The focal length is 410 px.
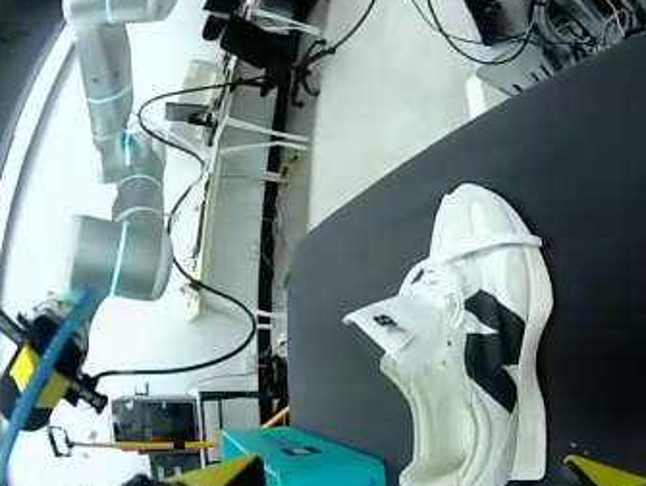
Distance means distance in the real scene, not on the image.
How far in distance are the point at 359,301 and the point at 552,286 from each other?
34.3 cm

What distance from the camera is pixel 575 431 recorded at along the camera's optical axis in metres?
0.256

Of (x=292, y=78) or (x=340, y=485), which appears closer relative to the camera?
(x=340, y=485)

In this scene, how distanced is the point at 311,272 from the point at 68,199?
307.0 centimetres

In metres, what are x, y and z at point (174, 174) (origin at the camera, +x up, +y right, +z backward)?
(0.638, -1.322, -3.412)

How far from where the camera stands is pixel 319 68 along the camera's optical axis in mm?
3397

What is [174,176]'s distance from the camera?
3.405m

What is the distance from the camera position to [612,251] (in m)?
0.260

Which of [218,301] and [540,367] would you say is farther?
[218,301]

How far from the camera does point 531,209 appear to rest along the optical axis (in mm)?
344

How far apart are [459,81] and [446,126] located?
0.222 m

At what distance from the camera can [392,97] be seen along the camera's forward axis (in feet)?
7.098

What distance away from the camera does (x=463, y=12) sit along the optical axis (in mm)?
1686

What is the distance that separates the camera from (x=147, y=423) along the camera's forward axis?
2.444 m

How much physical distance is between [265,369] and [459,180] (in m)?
3.080

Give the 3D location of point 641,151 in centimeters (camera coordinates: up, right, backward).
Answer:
(8.7, 24.2, -24.5)
